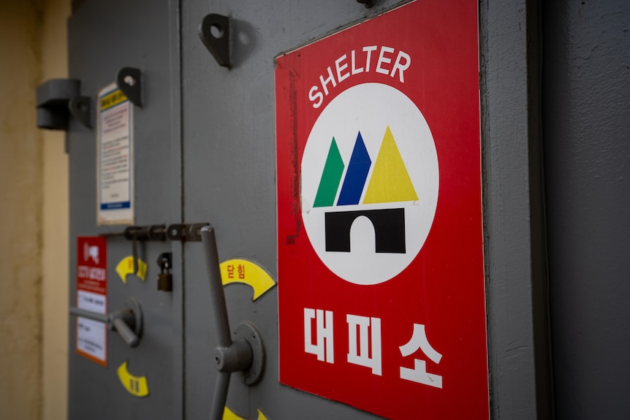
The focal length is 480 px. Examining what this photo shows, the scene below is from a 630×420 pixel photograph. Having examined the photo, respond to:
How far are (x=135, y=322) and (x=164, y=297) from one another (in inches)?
6.0

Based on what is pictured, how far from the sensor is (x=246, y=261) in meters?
0.86

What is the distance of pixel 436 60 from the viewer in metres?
0.59

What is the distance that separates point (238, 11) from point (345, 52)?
0.97 ft

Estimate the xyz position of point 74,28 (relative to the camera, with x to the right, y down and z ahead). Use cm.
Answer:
(-75, -57, 150)

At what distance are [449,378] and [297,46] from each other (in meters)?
0.54

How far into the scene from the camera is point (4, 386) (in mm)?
1668

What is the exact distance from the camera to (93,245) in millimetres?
1396

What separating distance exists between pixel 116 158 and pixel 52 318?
792mm

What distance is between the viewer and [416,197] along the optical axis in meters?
0.61

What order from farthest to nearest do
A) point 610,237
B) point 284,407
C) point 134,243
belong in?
point 134,243 → point 284,407 → point 610,237

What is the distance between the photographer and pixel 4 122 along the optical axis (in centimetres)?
167

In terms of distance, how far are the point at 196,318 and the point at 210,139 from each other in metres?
0.36

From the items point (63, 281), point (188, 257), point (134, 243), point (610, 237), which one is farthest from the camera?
point (63, 281)

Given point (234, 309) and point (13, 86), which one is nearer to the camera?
point (234, 309)

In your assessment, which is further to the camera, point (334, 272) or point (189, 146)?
point (189, 146)

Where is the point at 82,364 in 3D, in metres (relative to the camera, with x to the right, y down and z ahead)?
(-0.70, 0.47, 1.45)

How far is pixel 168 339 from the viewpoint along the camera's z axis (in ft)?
3.57

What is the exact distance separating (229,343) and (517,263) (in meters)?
0.49

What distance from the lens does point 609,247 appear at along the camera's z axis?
0.49m

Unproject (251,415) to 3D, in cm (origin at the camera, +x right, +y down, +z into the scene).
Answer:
(-11, 37, 85)

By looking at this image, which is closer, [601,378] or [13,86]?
[601,378]

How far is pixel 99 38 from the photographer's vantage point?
1.36 metres
